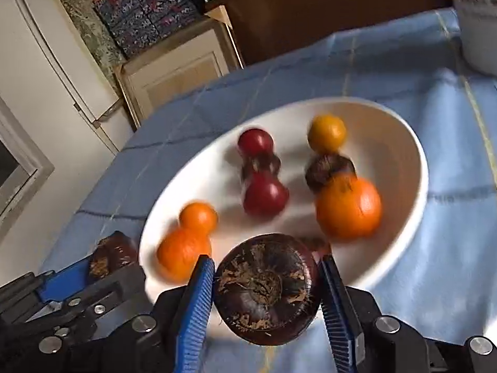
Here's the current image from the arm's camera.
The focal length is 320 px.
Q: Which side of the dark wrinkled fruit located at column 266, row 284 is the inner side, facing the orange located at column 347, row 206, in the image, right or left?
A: right
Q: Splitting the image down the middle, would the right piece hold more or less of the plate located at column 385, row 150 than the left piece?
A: more
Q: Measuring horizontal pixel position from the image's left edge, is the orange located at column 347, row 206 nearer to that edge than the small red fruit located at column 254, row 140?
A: no
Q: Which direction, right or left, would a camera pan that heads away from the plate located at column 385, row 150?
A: left
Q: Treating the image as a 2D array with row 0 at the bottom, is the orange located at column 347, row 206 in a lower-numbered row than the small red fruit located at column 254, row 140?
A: yes
